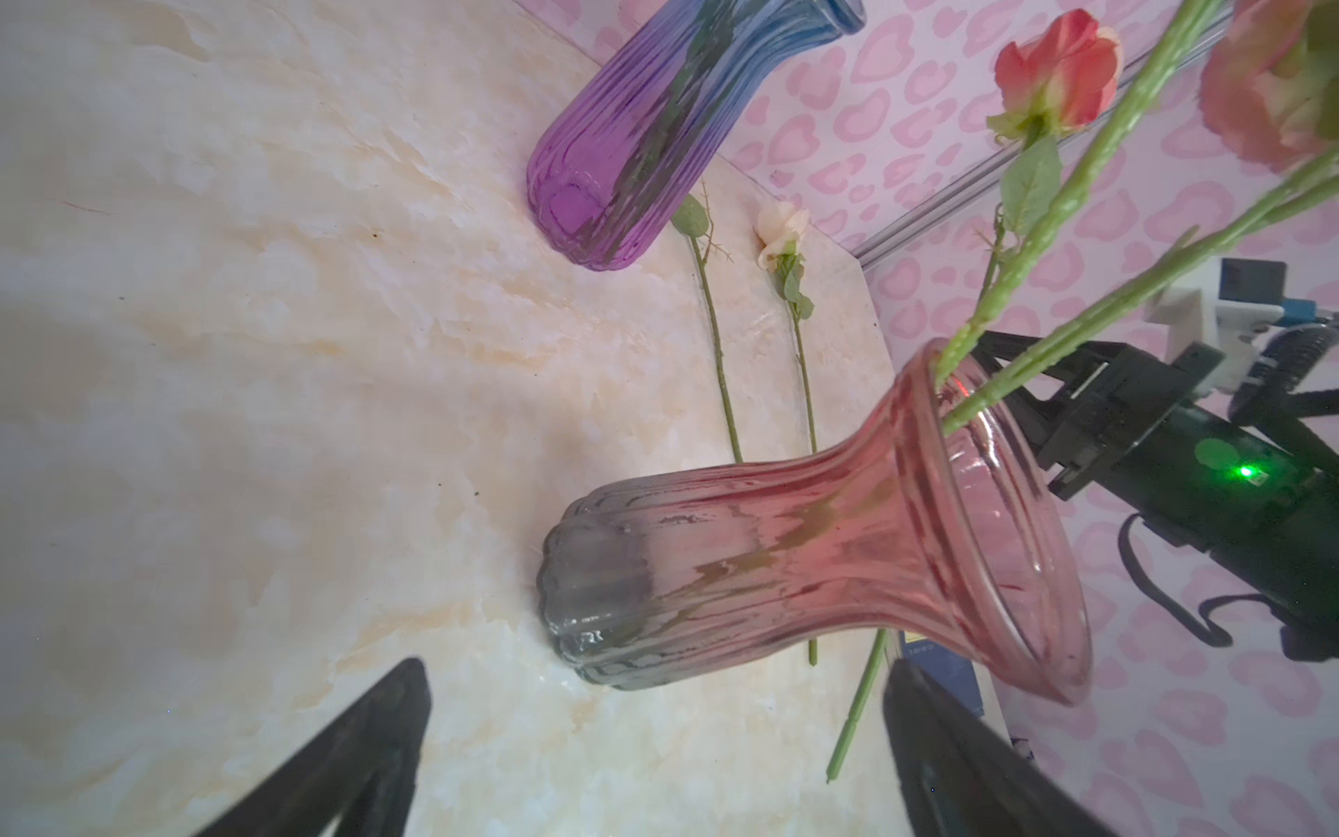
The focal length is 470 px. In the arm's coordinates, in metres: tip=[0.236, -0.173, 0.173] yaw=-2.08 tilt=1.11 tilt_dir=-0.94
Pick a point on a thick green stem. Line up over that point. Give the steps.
Thick green stem: at (699, 259)
Spot straight below the gripper: (402, 691)
Error right in the picture ≈ 0.197 m
Error up in the picture ≈ 0.357 m
Picture right, in the arm's axes = (cos(yaw), sin(yaw)) = (cos(-2.08), sin(-2.08)) = (-0.487, -0.873)
Picture up, in the arm's axes = (-sin(yaw), cos(yaw)) = (0.873, -0.487)
Move = error right · picture right + error up · picture up = 0.197 · (-0.487, -0.873) + 0.357 · (0.873, -0.487) = (0.216, -0.346) m
Goal = tip + move = (0.236, -0.173) + (0.216, -0.346) = (0.452, -0.519) m
Length of the move = √(0.216² + (-0.346)²) = 0.408 m
Lined up before moving (within 0.02 m)? 0.408 ≥ 0.02, so no
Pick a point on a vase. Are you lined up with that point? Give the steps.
Vase: at (625, 152)
Spot straight below the gripper: (402, 691)
Error right in the picture ≈ 0.044 m
Error up in the picture ≈ 0.286 m
Picture right, in the arm's axes = (cos(yaw), sin(yaw)) = (cos(-2.08), sin(-2.08)) = (-0.487, -0.873)
Picture up, in the arm's axes = (-sin(yaw), cos(yaw)) = (0.873, -0.487)
Move = error right · picture right + error up · picture up = 0.044 · (-0.487, -0.873) + 0.286 · (0.873, -0.487) = (0.228, -0.178) m
Goal = tip + move = (0.236, -0.173) + (0.228, -0.178) = (0.464, -0.351) m
Length of the move = √(0.228² + (-0.178)²) = 0.289 m
Lined up (within 0.02 m)? 0.289 ≥ 0.02, so no
